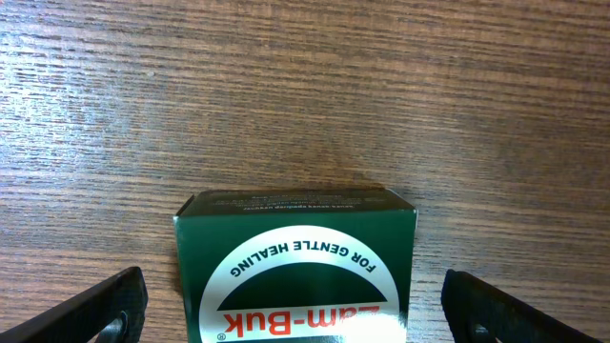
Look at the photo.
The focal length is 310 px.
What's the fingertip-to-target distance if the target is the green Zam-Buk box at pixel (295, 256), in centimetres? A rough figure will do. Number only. 2
